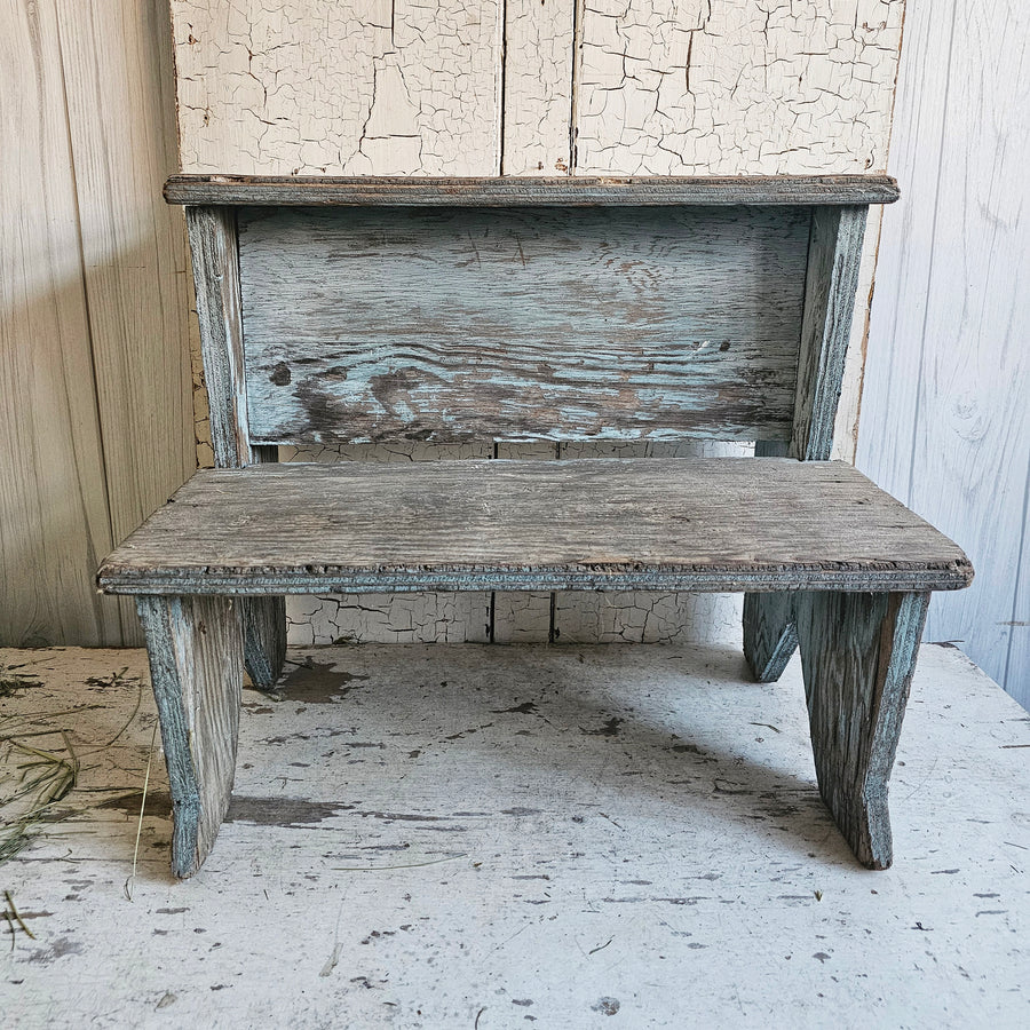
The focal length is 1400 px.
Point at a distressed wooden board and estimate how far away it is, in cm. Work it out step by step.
Pixel: (532, 528)
Opposite edges: (107, 562), (958, 548)
Size in pixels = √((958 - 107)² + (562 - 548)²) = 851 px
Physical size ≈ 42.1 cm
Depth = focal length × physical size / size in pixels = 1400 × 42.1 / 851 = 69.3 cm
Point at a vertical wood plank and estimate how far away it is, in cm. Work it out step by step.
Pixel: (195, 712)
Opposite edges: (192, 597), (199, 868)
Size in pixels = √((199 - 192)² + (868 - 597)²) = 271 px
Physical size ≈ 13.4 cm
Depth = focal length × physical size / size in pixels = 1400 × 13.4 / 271 = 69.2 cm
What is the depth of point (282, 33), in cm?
80.7
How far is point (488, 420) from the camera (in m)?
0.834
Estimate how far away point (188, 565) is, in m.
0.649
